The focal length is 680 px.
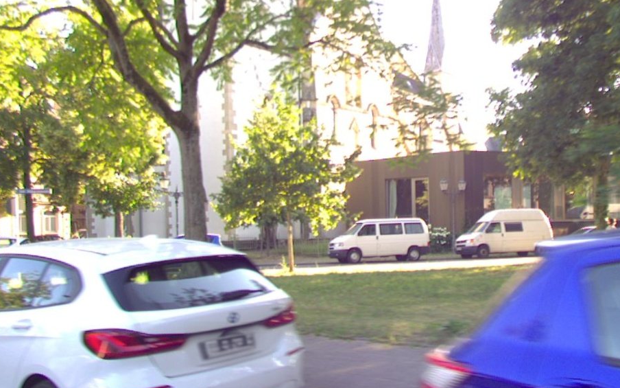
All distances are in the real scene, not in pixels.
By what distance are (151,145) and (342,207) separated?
23.0ft

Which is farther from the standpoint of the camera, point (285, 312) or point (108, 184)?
point (108, 184)

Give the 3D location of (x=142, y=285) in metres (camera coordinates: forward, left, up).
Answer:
(4.33, 1.03, -0.55)

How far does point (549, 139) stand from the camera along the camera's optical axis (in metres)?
19.0

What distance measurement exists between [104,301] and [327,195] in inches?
789

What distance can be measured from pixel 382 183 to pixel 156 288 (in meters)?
37.5

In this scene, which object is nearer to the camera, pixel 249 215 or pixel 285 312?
pixel 285 312

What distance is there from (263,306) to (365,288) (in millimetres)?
9694

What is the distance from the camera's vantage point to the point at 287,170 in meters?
24.0

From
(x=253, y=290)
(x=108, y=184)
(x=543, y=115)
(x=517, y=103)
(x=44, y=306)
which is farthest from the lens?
(x=108, y=184)

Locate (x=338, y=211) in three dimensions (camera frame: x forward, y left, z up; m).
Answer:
(22.88, -0.98, -0.58)

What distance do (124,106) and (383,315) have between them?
11255mm

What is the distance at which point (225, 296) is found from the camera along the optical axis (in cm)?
440

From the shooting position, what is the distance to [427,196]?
156 ft

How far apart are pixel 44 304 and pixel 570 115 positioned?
18899 millimetres

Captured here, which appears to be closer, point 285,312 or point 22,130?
point 285,312

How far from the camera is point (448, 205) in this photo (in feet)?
125

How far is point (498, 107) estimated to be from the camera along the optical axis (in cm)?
2810

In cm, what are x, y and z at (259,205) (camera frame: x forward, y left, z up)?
(2282, 163, -39)

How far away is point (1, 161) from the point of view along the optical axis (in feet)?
166

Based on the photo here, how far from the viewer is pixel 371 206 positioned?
138 ft

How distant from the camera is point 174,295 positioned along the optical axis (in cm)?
432

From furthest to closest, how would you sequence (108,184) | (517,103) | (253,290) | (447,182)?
(447,182) > (108,184) > (517,103) > (253,290)
